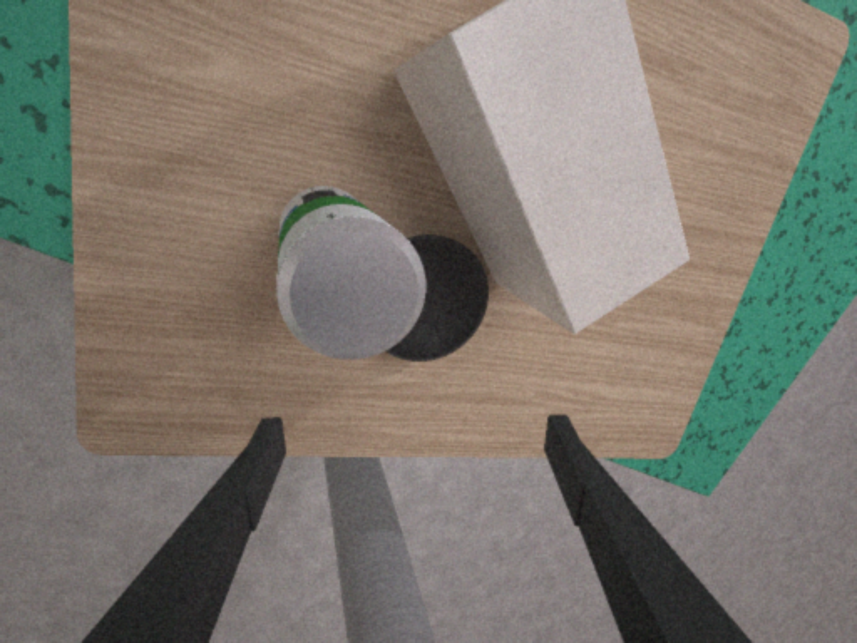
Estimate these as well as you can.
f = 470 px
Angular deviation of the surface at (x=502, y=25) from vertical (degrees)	90
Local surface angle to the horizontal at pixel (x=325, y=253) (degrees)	0
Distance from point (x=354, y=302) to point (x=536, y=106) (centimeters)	11
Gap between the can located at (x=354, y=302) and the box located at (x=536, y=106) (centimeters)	5
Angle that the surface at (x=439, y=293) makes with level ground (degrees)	0
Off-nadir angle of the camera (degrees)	26
